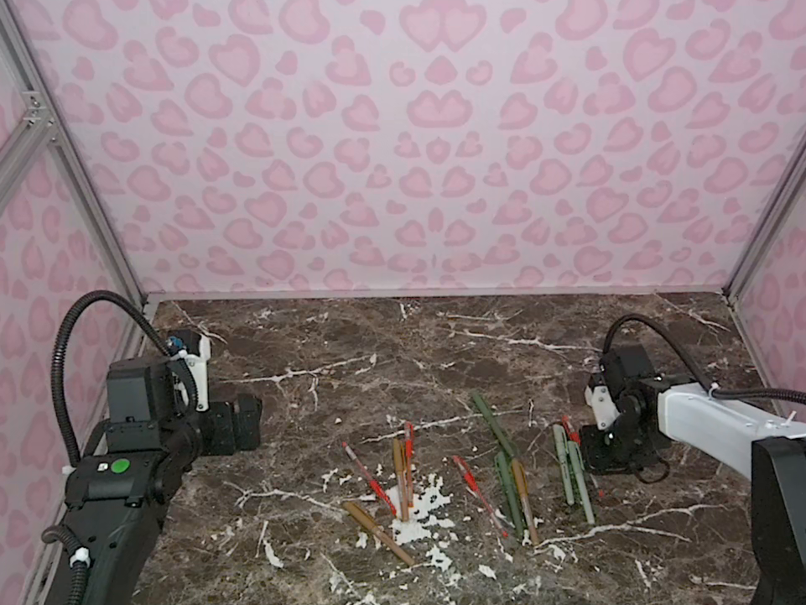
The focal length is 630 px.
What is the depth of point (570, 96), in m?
0.971
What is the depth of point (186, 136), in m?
1.009
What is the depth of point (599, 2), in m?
0.876
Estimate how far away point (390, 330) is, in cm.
118.1
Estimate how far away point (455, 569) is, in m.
0.889
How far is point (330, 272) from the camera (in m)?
1.234
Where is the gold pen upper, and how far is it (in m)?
(399, 449), 1.004 m
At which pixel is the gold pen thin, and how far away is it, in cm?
(518, 466), 98.6 cm
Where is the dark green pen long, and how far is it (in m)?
(475, 393), 1.070 m
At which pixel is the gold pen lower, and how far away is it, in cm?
(363, 518), 93.2 cm
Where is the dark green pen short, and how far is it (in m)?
(504, 470), 0.974 m
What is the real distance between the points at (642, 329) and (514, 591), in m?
0.568
